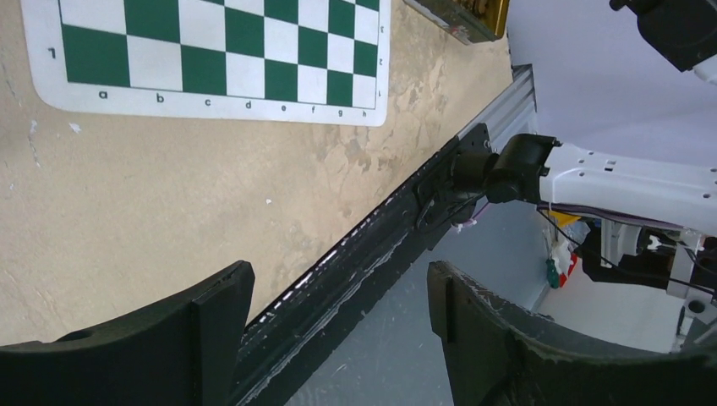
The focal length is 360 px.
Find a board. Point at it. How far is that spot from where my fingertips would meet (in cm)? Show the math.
Where the fingertips would meet: at (344, 268), depth ~ 14.8 cm
Board: at (240, 59), depth ~ 32.4 cm
Forward = object depth - fingertip depth = 32.4 - 14.8 = 17.6 cm
Right of the fingertips ~ -10.3 cm
Down from the fingertips ~ -15.7 cm
Total distance = sqrt(forward**2 + right**2 + down**2) = sqrt(17.6**2 + (-10.3)**2 + (-15.7)**2) = 25.7 cm
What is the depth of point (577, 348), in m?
0.062
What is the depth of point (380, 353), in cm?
52.0
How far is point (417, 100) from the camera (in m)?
0.497
